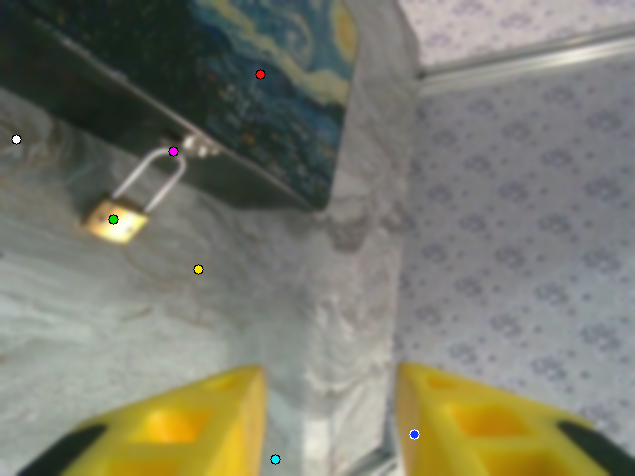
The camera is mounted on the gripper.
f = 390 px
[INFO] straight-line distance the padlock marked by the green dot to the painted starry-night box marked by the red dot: 12.5 cm
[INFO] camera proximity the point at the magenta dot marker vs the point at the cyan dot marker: the point at the magenta dot marker
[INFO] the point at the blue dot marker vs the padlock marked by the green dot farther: the padlock marked by the green dot
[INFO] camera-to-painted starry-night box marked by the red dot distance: 23.8 cm
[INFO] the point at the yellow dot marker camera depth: 30.8 cm
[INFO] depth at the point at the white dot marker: 20.5 cm
